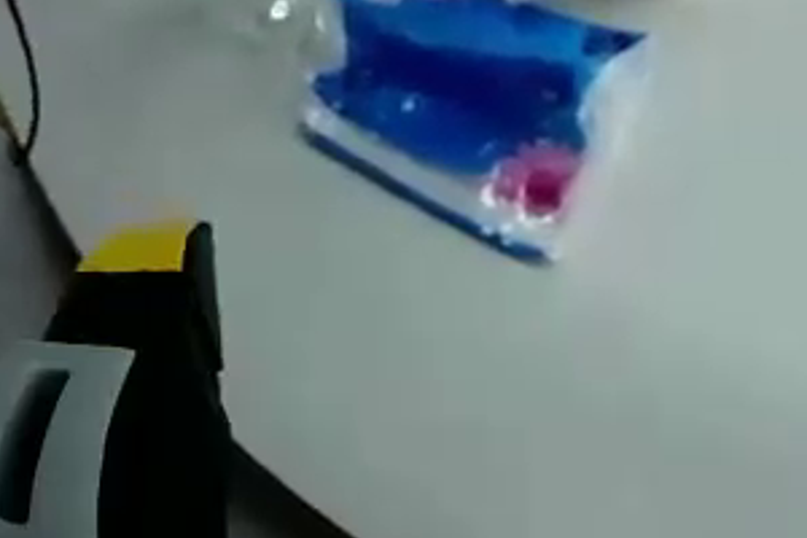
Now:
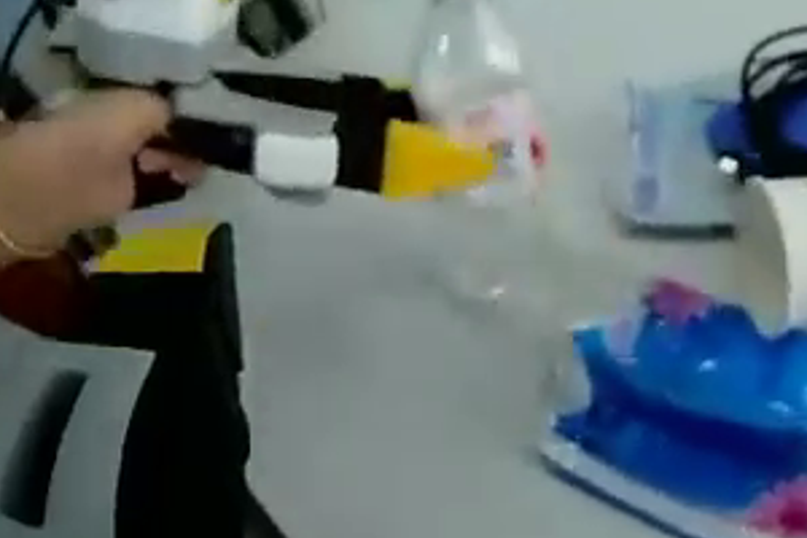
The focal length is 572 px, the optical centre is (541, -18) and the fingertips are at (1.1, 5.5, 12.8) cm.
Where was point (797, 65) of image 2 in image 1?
out of view
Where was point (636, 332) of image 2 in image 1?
out of view
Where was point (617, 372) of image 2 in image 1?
[372, 20]
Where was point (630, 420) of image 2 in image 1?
[384, 83]
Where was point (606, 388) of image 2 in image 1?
[363, 45]
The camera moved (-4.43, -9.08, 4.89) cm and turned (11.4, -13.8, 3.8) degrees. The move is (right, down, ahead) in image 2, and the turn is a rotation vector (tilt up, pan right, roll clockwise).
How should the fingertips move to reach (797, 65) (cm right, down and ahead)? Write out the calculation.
In image 1: out of view, so can't triangulate
Depth ≈ 32.1 cm
Right of the camera ≈ 15.6 cm
Down from the camera ≈ 5.1 cm
Offset = (right, down, depth) − fingertips = (15.6, 5.1, 32.1) − (1.1, 5.5, 12.8) = (14.5, -0.4, 19.3) cm
Between the fingers? no
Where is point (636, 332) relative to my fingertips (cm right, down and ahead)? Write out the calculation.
In image 1: out of view, so can't triangulate
Depth ≈ 21.4 cm
Right of the camera ≈ 4.2 cm
Down from the camera ≈ 15.3 cm
Offset = (right, down, depth) − fingertips = (4.2, 15.3, 21.4) − (1.1, 5.5, 12.8) = (3.1, 9.8, 8.6) cm
Between the fingers? no
